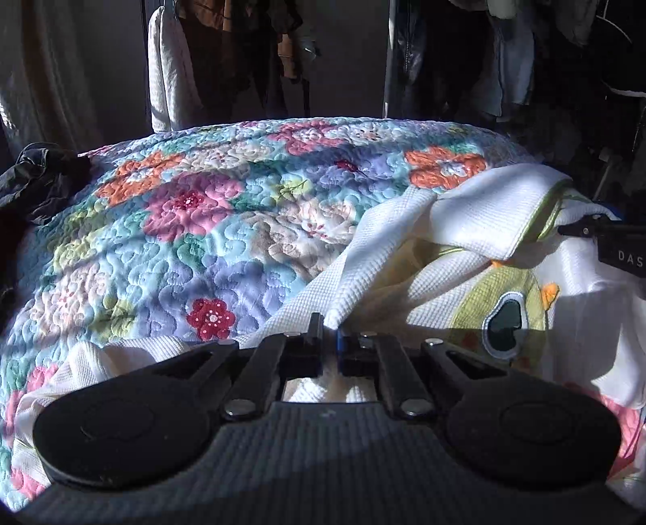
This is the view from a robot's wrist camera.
Looking at the spot at (536, 117) and the spot at (213, 293), the camera sits closer to the spot at (213, 293).
Of the spot at (325, 42) and the spot at (181, 288), nearest the camera position is the spot at (181, 288).
Of the spot at (264, 383) and the spot at (197, 147), the one with the larger depth is the spot at (197, 147).
Along the camera's viewing axis, the spot at (191, 106) is 78.8 centimeters out.
Measured point to point, the spot at (213, 293) and the spot at (191, 106) are 75.5 centimeters apart.
